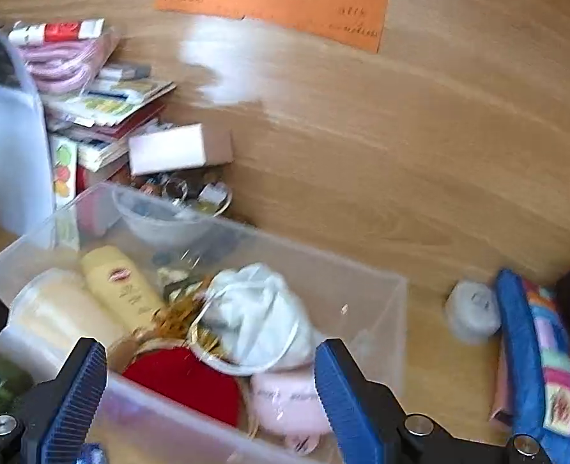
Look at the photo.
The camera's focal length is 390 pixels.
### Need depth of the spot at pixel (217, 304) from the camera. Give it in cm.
approx. 24.7 cm

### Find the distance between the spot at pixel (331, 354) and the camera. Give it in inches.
approx. 4.3 in

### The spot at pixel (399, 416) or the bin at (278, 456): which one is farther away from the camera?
the bin at (278, 456)

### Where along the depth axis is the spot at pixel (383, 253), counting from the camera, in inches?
approx. 15.7 in

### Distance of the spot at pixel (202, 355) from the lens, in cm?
approx. 23.3 cm

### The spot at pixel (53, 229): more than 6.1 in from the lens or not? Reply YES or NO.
YES

